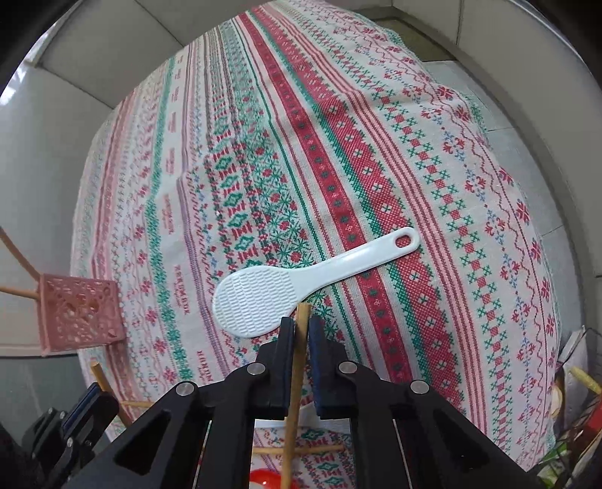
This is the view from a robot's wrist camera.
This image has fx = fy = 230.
The white rice paddle @ (297, 282) is how far from the camera?
A) 27 cm
B) 13 cm
B

What's the distance from my viewpoint to the spot at (139, 362)?
A) 5 cm
B) 32 cm
C) 17 cm
D) 9 cm
C

distance from camera to the spot at (502, 253)?
A) 9 cm
B) 16 cm
A

How far back from the lens is the spot at (131, 181)?
A) 23 cm
B) 65 cm
C) 32 cm
D) 46 cm
A

Depth check: which is nearer the camera, the spot at (187, 241) or the spot at (490, 214)?
A) the spot at (187, 241)
B) the spot at (490, 214)
B

How far is the spot at (187, 241) from the white rice paddle @ (297, 282)?
A) 5 cm
B) 2 cm
C) 10 cm
C

Compare the spot at (245, 306) with the spot at (126, 391): which one is closer to the camera?
A) the spot at (126, 391)
B) the spot at (245, 306)
B

How long would a straight line from the spot at (245, 306) to the spot at (131, 181) be?
A) 25 cm
B) 15 cm
C) 42 cm
D) 70 cm
A

